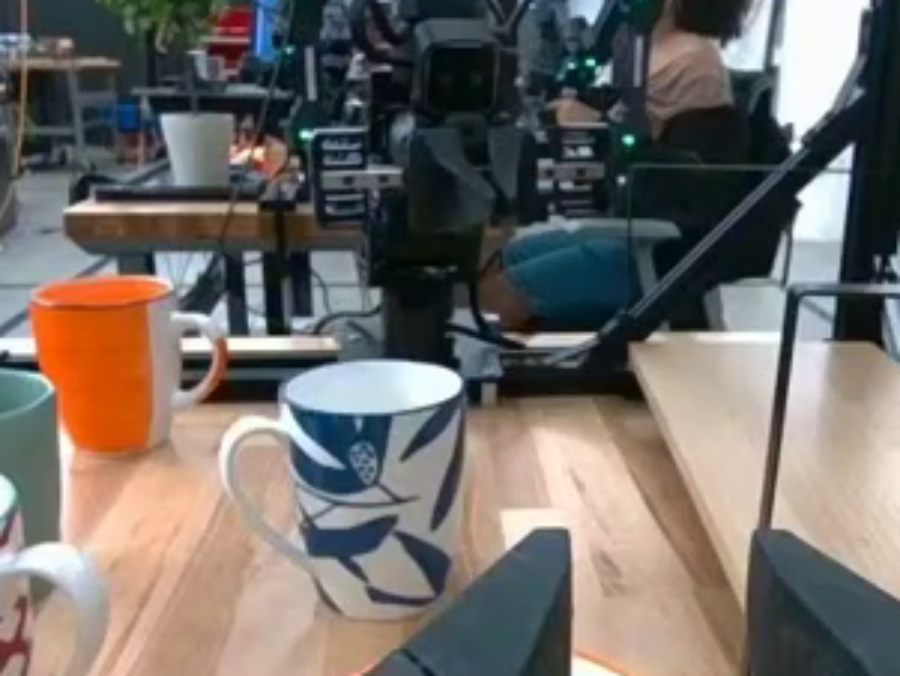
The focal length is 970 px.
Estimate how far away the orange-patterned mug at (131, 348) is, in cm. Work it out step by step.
Real span: about 11.6 cm
Endpoints: (117, 276), (151, 447)
Apparent span = sqrt((151 - 117)^2 + (447 - 276)^2) = 174 px
Depth = focal length * real span / apparent span = 970 * 11.6 / 174 = 64.7 cm
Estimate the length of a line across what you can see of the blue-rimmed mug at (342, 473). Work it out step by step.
Real span: about 11.9 cm
Endpoints: (342, 363), (342, 614)
Apparent span = 614 - 363 = 251 px
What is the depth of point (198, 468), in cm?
60.9
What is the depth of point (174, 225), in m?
1.692
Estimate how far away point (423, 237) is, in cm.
70.1
